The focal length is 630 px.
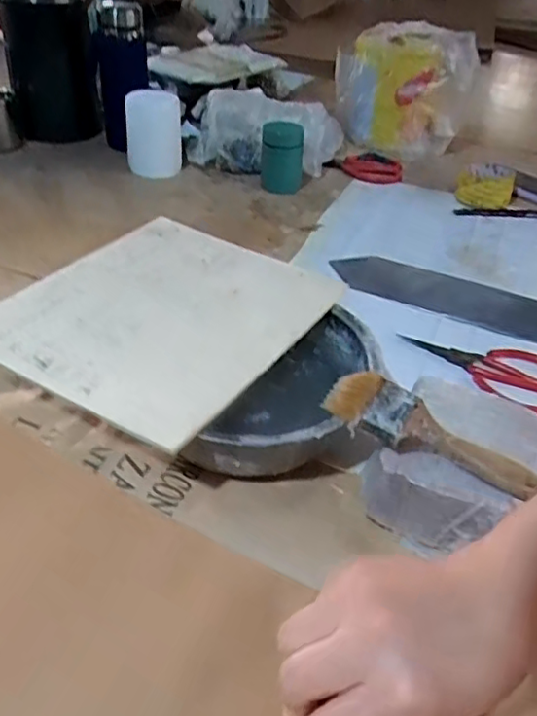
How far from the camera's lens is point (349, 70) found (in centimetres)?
114.0

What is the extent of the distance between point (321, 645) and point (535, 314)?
2.104 feet

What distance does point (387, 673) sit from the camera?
0.788 ft

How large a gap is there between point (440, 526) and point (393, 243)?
489mm

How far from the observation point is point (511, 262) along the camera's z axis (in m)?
0.857

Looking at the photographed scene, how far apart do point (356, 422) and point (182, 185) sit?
660 millimetres

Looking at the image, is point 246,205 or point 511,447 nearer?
point 511,447

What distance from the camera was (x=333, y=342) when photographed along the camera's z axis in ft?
1.936

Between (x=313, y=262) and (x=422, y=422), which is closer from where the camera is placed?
(x=422, y=422)

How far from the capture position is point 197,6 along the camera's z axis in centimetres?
163.0

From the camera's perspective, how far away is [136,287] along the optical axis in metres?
0.603

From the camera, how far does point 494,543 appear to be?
0.289 meters

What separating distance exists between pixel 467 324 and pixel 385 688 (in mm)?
545

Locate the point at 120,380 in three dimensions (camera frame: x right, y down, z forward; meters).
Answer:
(-0.115, 0.018, 0.489)

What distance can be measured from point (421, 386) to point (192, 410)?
0.701 feet

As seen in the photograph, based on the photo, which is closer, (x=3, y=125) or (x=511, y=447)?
(x=511, y=447)

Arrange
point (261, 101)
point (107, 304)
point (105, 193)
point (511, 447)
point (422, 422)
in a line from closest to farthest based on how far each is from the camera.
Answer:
1. point (422, 422)
2. point (511, 447)
3. point (107, 304)
4. point (105, 193)
5. point (261, 101)

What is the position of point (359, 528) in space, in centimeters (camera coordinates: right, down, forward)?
(7.0, 13.2, 48.2)

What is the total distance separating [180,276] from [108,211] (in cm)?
35.3

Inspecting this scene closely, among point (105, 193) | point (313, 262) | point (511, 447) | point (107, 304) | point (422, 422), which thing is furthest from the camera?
point (105, 193)

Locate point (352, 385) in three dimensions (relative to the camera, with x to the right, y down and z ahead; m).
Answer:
(0.064, 0.021, 0.478)

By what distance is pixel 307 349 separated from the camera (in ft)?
1.881

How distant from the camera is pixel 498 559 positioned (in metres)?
0.281
